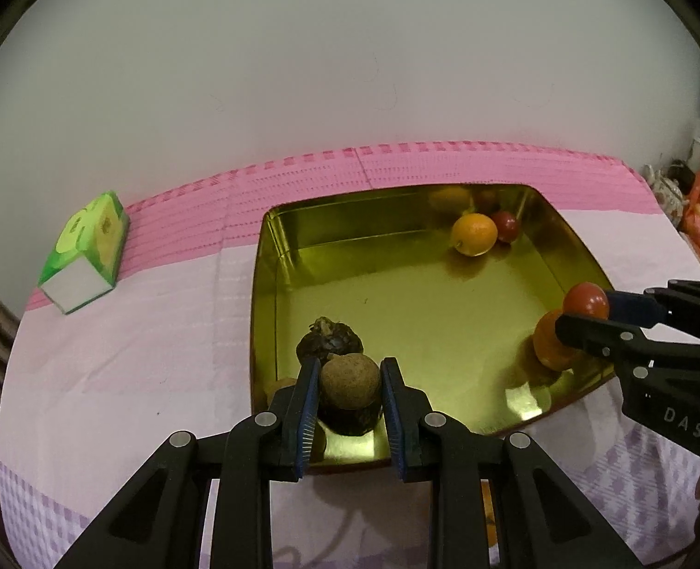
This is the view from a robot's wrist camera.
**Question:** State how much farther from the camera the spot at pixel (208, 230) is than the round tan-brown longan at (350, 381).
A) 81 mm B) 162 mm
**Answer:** B) 162 mm

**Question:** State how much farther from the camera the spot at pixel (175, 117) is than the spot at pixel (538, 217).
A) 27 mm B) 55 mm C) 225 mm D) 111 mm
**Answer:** B) 55 mm

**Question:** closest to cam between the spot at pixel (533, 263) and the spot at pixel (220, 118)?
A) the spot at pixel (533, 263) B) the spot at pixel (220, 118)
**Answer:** A) the spot at pixel (533, 263)

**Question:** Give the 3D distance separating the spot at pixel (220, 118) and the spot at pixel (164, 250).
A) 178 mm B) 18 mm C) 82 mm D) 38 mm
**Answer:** A) 178 mm

